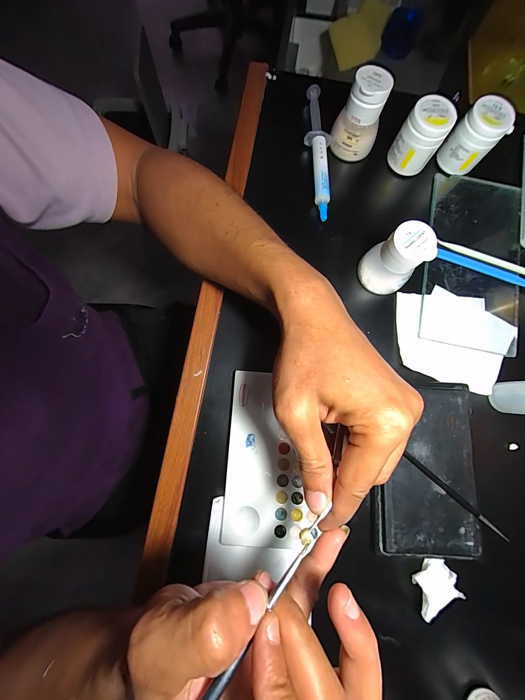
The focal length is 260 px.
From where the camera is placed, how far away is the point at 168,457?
24.2 centimetres

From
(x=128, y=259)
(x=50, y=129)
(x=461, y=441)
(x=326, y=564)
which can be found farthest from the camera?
(x=128, y=259)

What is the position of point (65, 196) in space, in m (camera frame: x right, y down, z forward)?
(-0.161, -0.125, 0.211)

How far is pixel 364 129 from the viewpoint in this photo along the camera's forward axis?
26.8 cm

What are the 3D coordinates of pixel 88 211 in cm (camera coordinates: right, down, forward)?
(-15.2, -12.1, 22.7)

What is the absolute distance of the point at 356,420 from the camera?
0.137m

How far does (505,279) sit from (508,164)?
146mm

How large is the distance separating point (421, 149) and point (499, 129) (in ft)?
0.222

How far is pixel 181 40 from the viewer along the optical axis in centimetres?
127.5

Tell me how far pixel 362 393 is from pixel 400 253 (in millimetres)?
150

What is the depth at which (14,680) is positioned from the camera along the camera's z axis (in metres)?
0.189

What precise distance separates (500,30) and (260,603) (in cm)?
89.1

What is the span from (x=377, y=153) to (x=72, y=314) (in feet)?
1.244

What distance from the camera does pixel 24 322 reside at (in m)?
0.219

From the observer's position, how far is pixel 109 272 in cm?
108.9

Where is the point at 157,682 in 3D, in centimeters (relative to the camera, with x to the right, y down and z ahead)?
(-4.1, 13.0, 10.1)

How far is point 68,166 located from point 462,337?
38.8 centimetres

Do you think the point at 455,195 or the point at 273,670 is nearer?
the point at 273,670

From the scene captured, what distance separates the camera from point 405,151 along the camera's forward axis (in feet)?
0.891

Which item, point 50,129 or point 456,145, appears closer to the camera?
point 50,129

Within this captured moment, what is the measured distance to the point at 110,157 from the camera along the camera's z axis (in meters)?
0.224

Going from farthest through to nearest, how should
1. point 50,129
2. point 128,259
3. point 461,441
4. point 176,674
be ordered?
point 128,259 > point 461,441 > point 50,129 > point 176,674
